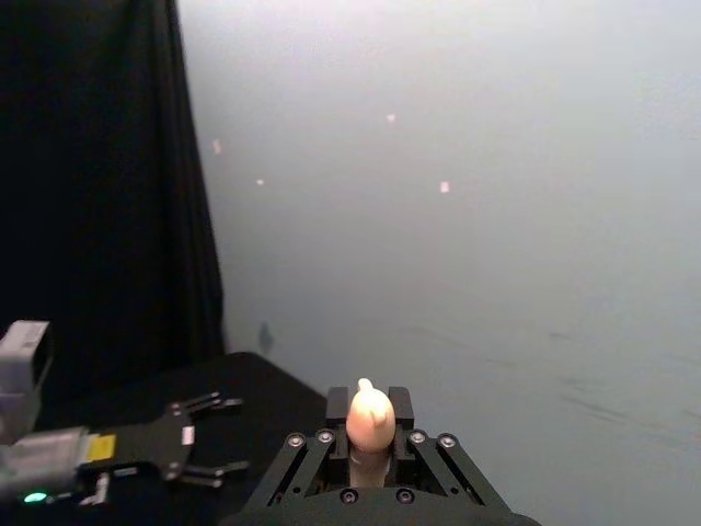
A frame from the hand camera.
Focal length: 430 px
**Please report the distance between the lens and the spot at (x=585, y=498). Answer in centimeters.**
Roughly 41 cm.

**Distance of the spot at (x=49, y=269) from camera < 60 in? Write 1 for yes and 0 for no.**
1

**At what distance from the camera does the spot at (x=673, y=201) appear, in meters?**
I'd say 0.31 m.

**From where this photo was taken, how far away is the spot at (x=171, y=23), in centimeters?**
Its depth is about 95 cm.

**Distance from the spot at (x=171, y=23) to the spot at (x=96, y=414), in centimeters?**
83 cm or so.

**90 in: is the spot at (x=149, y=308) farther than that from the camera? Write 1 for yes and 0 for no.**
0

